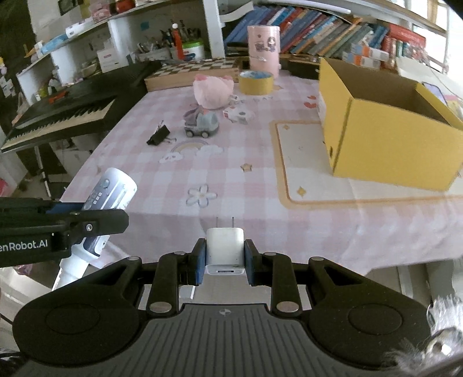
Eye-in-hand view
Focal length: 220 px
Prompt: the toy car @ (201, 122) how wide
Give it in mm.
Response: 57

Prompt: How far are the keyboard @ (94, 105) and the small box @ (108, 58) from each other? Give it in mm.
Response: 332

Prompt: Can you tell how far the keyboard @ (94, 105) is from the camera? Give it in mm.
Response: 581

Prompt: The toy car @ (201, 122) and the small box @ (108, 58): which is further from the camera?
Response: small box

